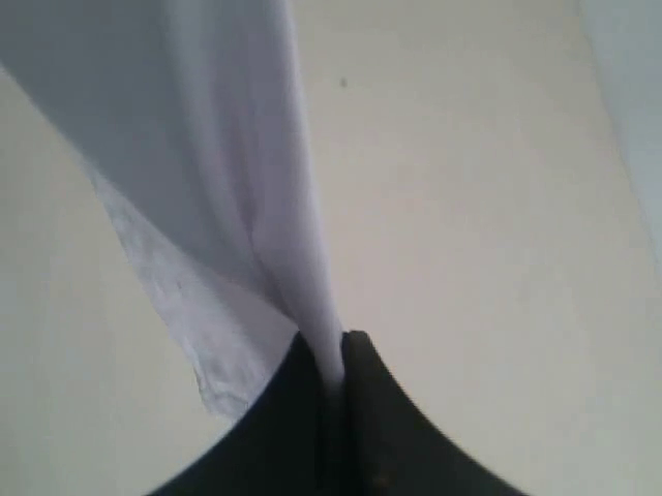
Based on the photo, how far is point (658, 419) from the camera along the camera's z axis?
58.3 centimetres

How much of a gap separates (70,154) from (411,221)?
285 millimetres

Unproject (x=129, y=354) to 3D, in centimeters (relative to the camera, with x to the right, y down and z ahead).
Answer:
(-13.8, 8.7, 35.4)

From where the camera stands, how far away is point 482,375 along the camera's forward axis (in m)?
0.482

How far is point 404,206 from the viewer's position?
1.558 feet

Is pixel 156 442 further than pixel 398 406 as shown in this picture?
Yes

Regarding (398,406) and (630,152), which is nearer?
(398,406)

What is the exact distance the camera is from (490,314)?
0.500m

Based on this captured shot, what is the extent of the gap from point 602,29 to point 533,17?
0.100 meters

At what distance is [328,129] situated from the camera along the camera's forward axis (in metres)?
0.452

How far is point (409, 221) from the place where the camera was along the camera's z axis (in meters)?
0.475

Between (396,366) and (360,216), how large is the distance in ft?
0.441

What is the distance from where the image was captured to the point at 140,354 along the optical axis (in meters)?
0.357

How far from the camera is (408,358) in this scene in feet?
1.474

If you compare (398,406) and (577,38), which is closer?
(398,406)

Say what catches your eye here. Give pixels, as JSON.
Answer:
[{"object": "white T-shirt", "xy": [208, 135]}]

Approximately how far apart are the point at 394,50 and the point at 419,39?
0.036m

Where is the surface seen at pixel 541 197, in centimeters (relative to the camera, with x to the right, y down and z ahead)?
(23.3, -3.4, 56.2)
